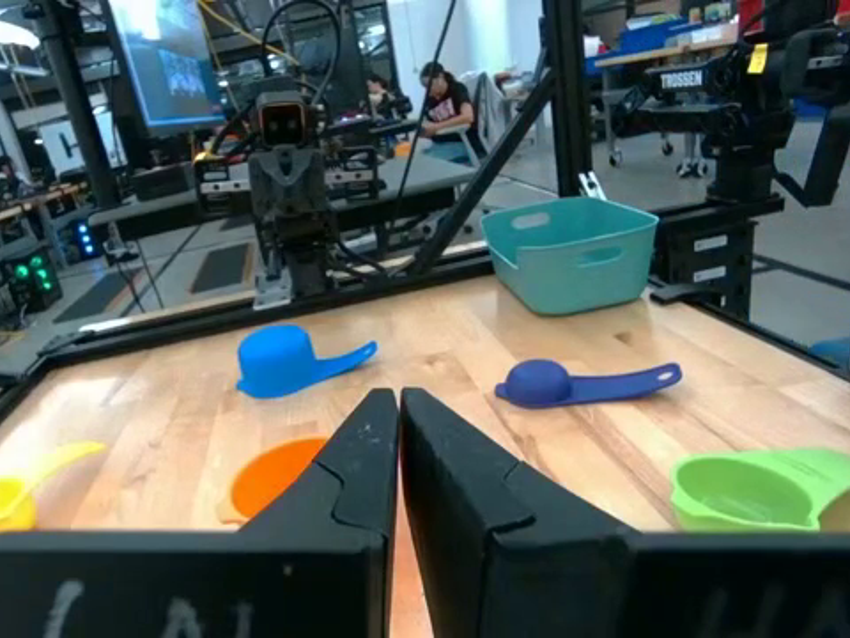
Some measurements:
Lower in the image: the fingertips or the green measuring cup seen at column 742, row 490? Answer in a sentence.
In the image, the green measuring cup seen at column 742, row 490 appears lower than the fingertips.
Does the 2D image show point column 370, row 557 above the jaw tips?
No.
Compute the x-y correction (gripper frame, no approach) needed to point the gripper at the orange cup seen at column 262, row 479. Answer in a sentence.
The gripper should go 61 mm left and 154 mm down.
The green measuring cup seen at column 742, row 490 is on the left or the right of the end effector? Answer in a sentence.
That's right.
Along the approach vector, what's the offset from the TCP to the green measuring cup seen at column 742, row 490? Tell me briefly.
153 mm in the pointing direction.
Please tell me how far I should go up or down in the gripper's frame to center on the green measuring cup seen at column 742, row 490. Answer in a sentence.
Shift 127 mm down to line up.
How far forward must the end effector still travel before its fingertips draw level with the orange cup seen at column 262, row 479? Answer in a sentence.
It's 201 mm.
